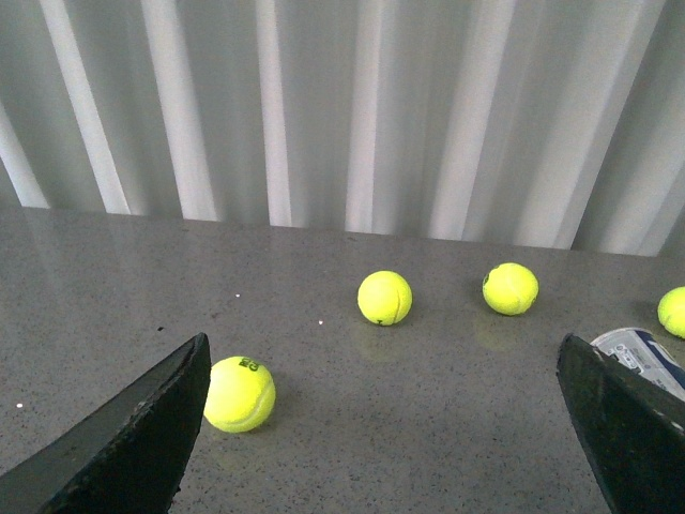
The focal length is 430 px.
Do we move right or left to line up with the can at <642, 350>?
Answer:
right
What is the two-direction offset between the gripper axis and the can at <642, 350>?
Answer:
273 mm to the right, 199 mm down
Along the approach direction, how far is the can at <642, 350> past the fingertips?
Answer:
224 mm
